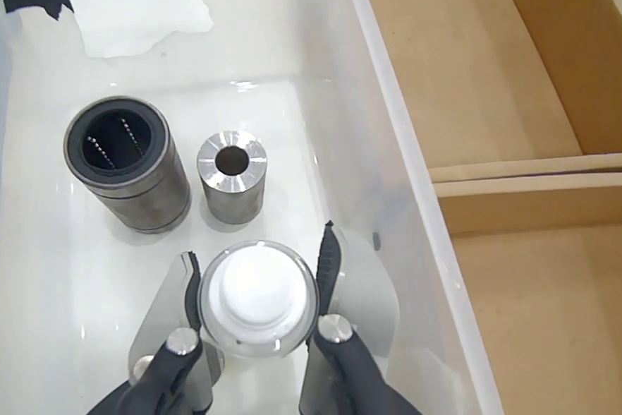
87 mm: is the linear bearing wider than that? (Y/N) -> N.
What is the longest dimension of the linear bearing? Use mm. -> 78 mm.
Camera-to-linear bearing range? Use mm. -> 160 mm.
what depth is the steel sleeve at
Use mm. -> 183 mm.
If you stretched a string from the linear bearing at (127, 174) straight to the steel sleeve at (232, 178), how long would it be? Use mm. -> 53 mm.
